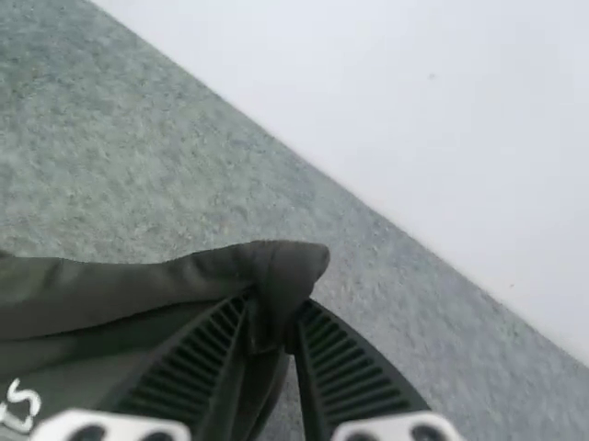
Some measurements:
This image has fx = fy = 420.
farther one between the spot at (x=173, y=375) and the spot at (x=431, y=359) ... The spot at (x=431, y=359).
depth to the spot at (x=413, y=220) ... 393 mm.
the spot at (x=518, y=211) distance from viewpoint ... 368 mm.
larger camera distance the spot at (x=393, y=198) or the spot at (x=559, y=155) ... The spot at (x=393, y=198).
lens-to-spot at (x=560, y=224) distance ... 366 mm.
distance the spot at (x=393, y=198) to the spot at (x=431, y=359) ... 141 mm.
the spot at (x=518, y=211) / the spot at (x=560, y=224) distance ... 38 mm.
